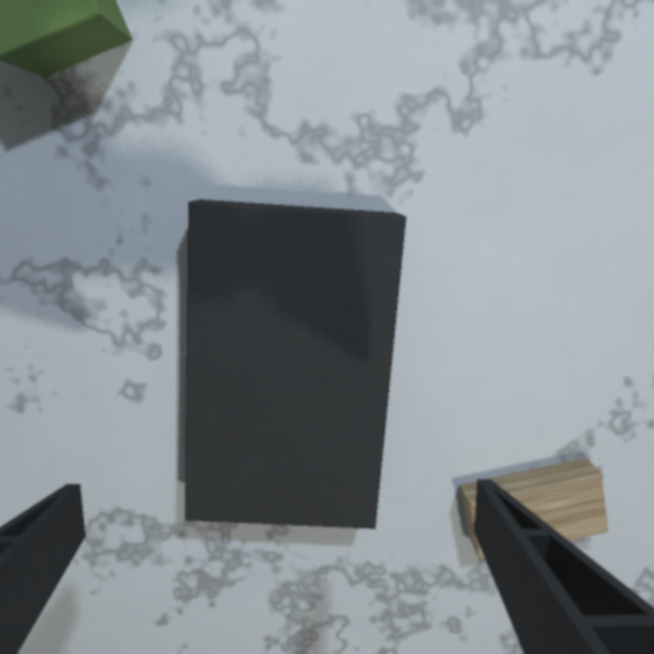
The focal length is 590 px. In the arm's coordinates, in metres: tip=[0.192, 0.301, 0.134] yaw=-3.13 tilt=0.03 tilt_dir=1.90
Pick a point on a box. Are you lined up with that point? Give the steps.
Box: pixel (289, 361)
Going straight down, the gripper lands at: (291, 390)
Error right in the picture ≈ -0.001 m
Error up in the picture ≈ 0.012 m
Picture right, in the arm's axes = (cos(yaw), sin(yaw)) = (cos(-3.13), sin(-3.13)) = (-1.000, -0.012)
Picture up, in the arm's axes = (-sin(yaw), cos(yaw)) = (0.012, -1.000)
Move = error right × picture right + error up × picture up = -0.001 × (-1.000, -0.012) + 0.012 × (0.012, -1.000) = (0.001, -0.012) m
Target = tip + move = (0.192, 0.301) + (0.001, -0.012) = (0.193, 0.289) m
Length of the move = √(0.001² + (-0.012)²) = 0.012 m
Lined up (within 0.02 m)? 0.012 < 0.02, so yes
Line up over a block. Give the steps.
Block: pixel (552, 497)
Going straight down, the gripper lands at: (291, 390)
Error right in the picture ≈ 0.120 m
Error up in the picture ≈ -0.058 m
Picture right, in the arm's axes = (cos(yaw), sin(yaw)) = (cos(-3.13), sin(-3.13)) = (-1.000, -0.012)
Picture up, in the arm's axes = (-sin(yaw), cos(yaw)) = (0.012, -1.000)
Move = error right × picture right + error up × picture up = 0.120 × (-1.000, -0.012) + (-0.058) × (0.012, -1.000) = (-0.121, 0.057) m
Target = tip + move = (0.192, 0.301) + (-0.121, 0.057) = (0.071, 0.358) m
Length of the move = √((-0.121)² + 0.057²) = 0.134 m
Lined up already (within 0.02 m)? 0.134 ≥ 0.02, so no
